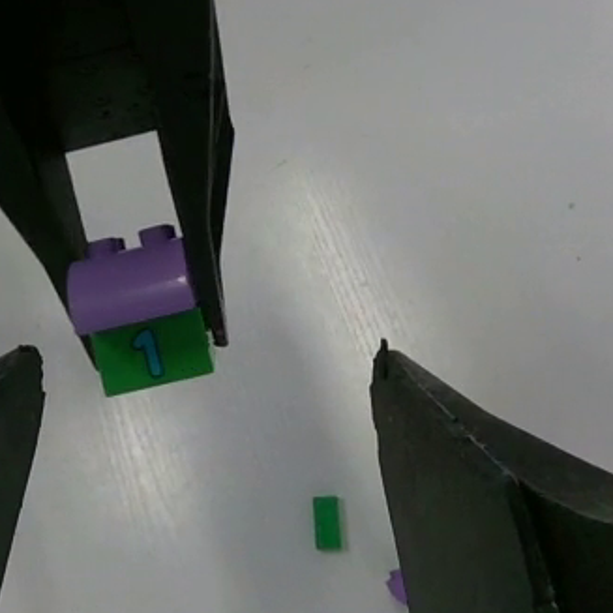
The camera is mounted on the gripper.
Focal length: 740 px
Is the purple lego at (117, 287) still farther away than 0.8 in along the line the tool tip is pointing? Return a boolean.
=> true
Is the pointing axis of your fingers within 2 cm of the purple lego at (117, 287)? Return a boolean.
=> false
